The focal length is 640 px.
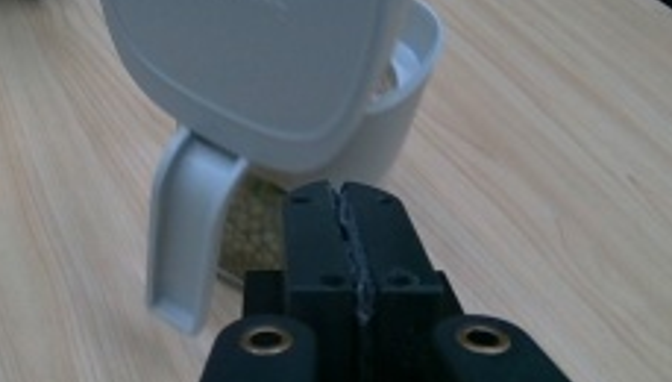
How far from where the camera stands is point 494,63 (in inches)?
15.41

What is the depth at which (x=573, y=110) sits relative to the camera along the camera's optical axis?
14.80 inches

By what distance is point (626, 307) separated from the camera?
0.287m

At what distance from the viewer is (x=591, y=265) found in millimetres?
300

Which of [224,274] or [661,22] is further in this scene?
[661,22]

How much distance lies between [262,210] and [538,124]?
200mm

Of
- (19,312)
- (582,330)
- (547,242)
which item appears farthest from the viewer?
(547,242)

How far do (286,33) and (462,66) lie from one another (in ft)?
0.854

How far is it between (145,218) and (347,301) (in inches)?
8.04

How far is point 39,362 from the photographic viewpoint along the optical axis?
8.46 inches

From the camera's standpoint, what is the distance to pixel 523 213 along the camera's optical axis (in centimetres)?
31.2

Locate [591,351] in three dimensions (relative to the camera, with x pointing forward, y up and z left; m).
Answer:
(0.268, -0.065, -0.103)

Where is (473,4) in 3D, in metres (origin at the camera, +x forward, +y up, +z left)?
(0.434, 0.124, -0.091)

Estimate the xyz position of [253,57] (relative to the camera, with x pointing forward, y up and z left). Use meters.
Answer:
(0.149, 0.031, 0.020)

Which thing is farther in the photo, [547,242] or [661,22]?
[661,22]

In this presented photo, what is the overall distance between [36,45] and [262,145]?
0.218 meters

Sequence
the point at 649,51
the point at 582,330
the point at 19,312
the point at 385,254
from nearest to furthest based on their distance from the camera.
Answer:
the point at 385,254, the point at 19,312, the point at 582,330, the point at 649,51

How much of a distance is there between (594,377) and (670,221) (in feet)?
0.364

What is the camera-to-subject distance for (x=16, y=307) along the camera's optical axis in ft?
0.742

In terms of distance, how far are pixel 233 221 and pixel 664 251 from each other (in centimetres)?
21.1

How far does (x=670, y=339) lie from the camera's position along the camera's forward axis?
0.281 meters

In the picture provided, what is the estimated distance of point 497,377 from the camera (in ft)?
0.215

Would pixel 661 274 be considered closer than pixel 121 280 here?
No
